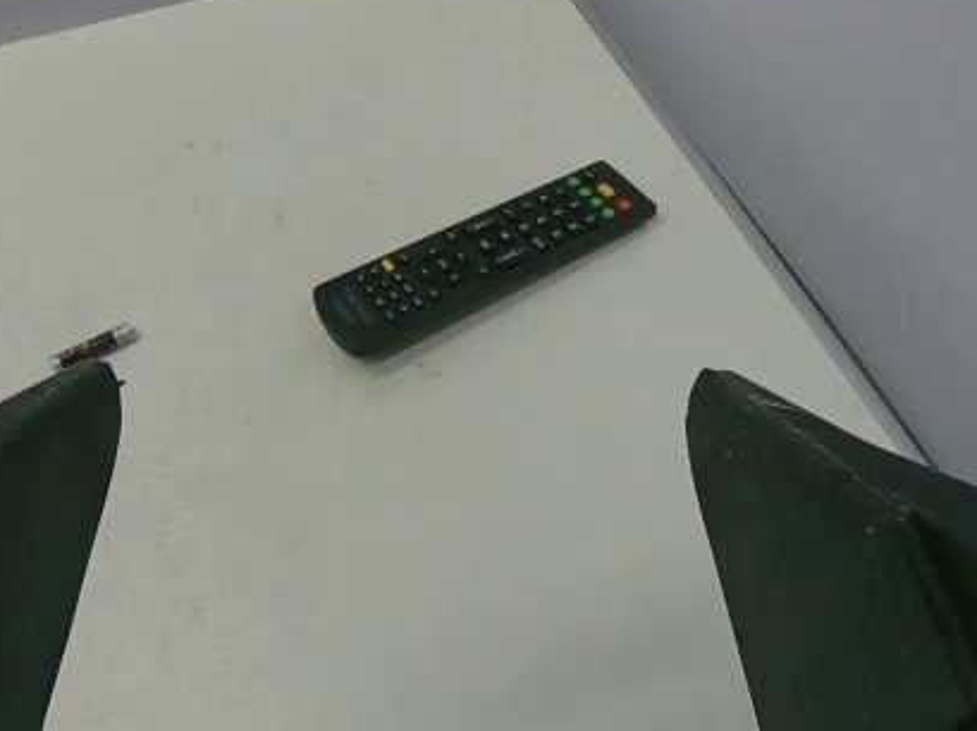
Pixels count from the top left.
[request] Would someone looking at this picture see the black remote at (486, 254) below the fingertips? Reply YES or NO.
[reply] NO.
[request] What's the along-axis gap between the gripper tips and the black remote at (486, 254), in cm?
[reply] Around 23 cm.
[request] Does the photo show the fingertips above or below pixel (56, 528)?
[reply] Above.
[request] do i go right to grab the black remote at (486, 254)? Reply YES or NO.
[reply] YES.
